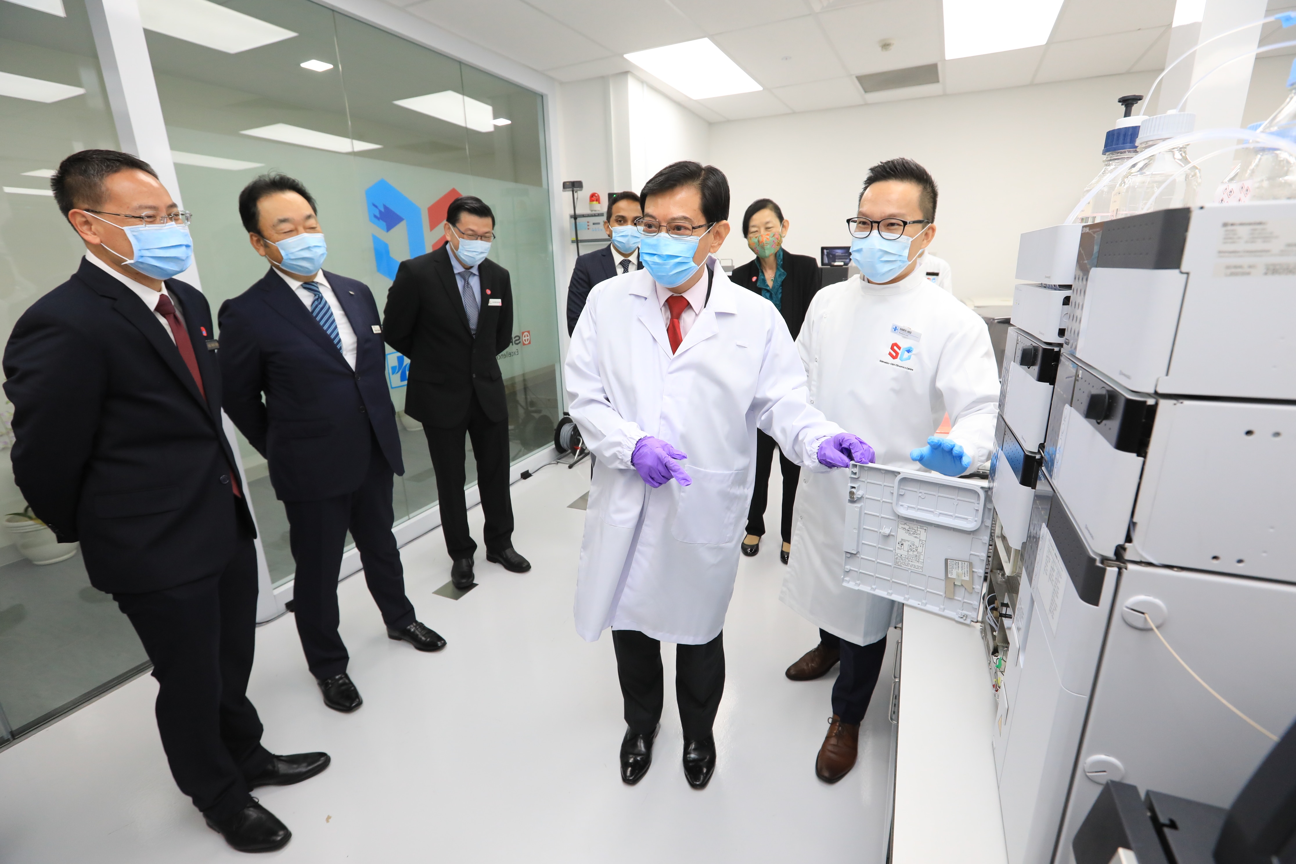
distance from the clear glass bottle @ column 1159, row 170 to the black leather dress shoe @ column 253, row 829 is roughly 2.31 m
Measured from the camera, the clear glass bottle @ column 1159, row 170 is 1.39 m away.
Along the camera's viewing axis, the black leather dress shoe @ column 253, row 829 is 1.48 m out.
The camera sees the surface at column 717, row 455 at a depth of 1.42 m.
